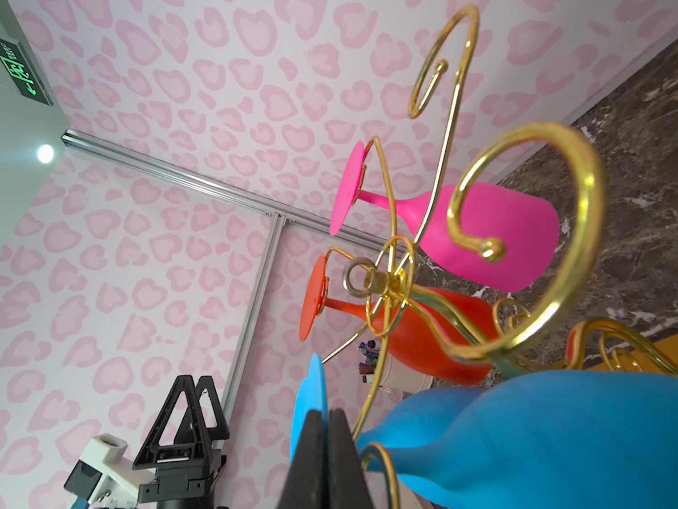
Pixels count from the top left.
| the point at (x=272, y=475) depth value (cm) | 62 |
| the point at (x=29, y=413) observed depth (cm) | 53 |
| the point at (x=31, y=85) observed depth (cm) | 150 |
| the point at (x=126, y=360) camera range (cm) | 61 |
| Euclidean distance the point at (x=272, y=475) to the point at (x=29, y=413) (cm) | 48 |
| the point at (x=138, y=371) camera depth (cm) | 61 |
| sensor-to-point at (x=49, y=217) distance (cm) | 66 |
| Euclidean distance the point at (x=126, y=360) to the point at (x=31, y=85) (cm) | 182 |
